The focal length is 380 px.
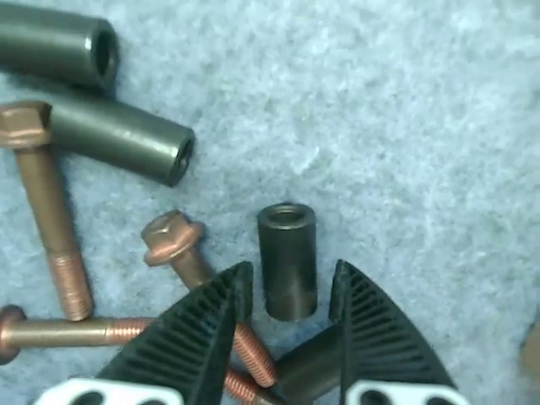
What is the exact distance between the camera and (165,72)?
10.9cm

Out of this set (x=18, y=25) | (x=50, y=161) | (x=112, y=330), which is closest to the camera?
(x=18, y=25)

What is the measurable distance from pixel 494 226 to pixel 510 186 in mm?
14

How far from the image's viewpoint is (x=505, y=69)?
0.10 metres

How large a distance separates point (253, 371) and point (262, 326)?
1.7 centimetres

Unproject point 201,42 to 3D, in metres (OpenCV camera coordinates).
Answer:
(-0.022, -0.045, 0.106)

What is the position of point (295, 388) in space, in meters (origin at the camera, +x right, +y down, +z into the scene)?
(0.005, 0.064, 0.131)

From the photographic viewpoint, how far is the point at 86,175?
0.12 meters

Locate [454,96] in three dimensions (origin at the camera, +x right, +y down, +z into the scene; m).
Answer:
(0.049, -0.030, 0.108)

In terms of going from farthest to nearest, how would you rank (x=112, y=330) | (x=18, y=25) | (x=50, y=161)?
1. (x=112, y=330)
2. (x=50, y=161)
3. (x=18, y=25)

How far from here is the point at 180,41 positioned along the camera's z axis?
0.11 meters

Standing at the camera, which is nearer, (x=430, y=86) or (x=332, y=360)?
(x=430, y=86)

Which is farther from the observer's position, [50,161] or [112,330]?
[112,330]

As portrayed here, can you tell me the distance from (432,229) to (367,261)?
0.02m

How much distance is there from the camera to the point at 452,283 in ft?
0.43

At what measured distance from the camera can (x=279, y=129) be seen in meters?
0.11

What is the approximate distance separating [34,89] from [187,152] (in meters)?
0.05

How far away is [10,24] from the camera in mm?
93

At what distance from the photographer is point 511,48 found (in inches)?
4.04

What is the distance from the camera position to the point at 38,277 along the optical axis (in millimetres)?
138

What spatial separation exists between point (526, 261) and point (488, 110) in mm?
53

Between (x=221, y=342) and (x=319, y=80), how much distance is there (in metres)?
0.08

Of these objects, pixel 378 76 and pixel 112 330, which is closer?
pixel 378 76
